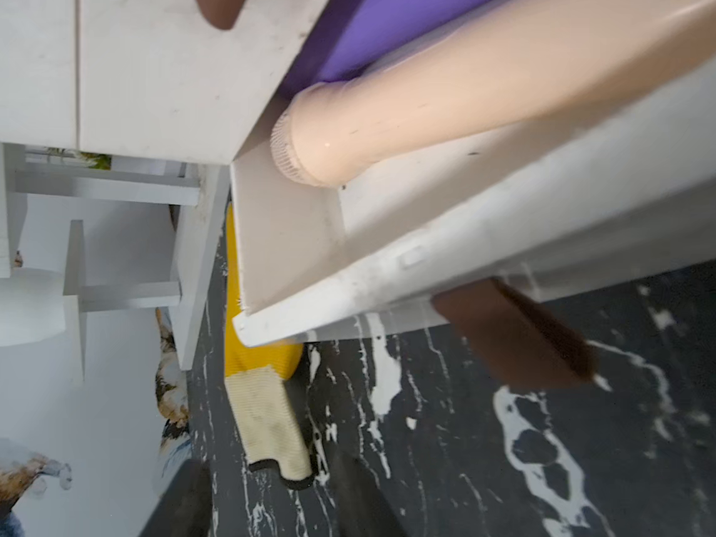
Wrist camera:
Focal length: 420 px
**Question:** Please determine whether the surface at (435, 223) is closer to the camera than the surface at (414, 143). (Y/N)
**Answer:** Y.

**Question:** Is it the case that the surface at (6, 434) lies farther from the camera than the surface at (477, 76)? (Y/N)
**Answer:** Y.

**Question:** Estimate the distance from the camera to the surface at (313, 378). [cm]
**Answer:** About 29.7 cm.

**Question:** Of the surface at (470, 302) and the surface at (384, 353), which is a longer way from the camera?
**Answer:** The surface at (384, 353).

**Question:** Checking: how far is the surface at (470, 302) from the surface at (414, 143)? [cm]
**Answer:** About 7.3 cm.

